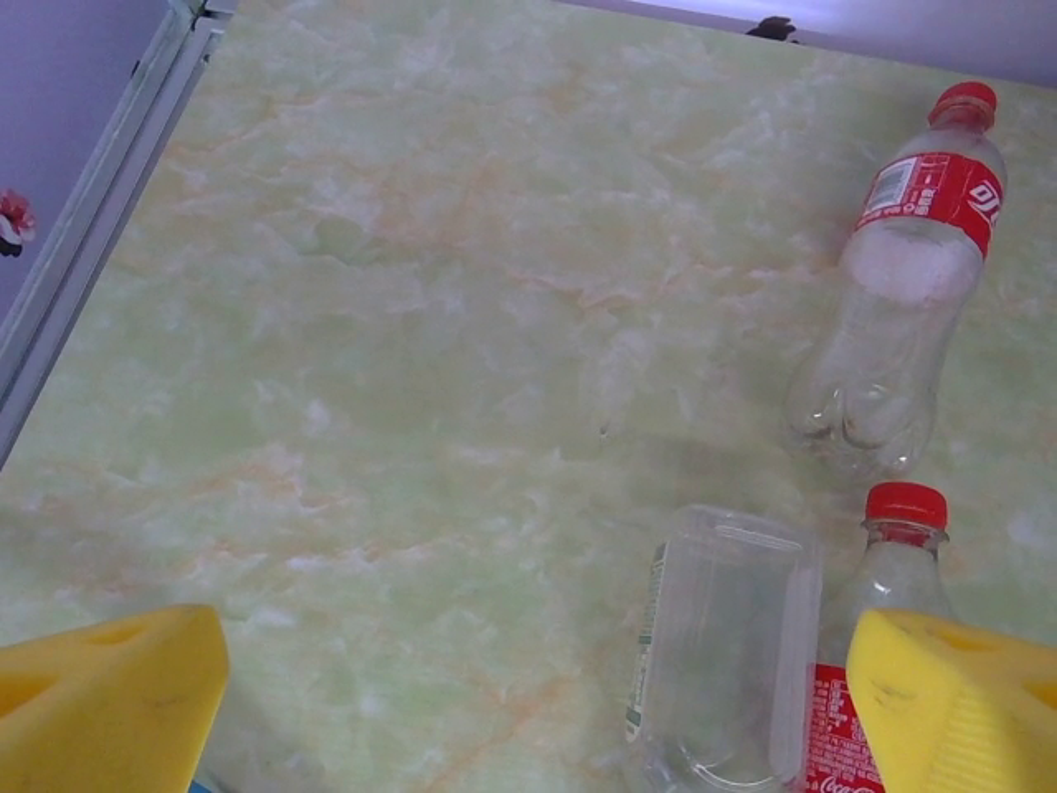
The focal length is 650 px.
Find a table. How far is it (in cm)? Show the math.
Location: (413, 331)
Opposite edges: (75, 330), (809, 474)
Size in the image = √((809 − 75)² + (474 − 330)²) = 748 px
True size ≈ 36.8 cm
Distance from the camera = focal length × true size / size in the image = 650 × 36.8 / 748 = 32.0 cm
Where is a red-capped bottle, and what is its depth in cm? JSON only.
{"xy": [900, 281], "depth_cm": 30.3}
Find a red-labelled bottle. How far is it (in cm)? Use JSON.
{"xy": [900, 570], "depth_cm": 26.3}
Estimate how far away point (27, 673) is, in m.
0.071
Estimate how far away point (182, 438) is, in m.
0.302
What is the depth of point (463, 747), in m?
0.261
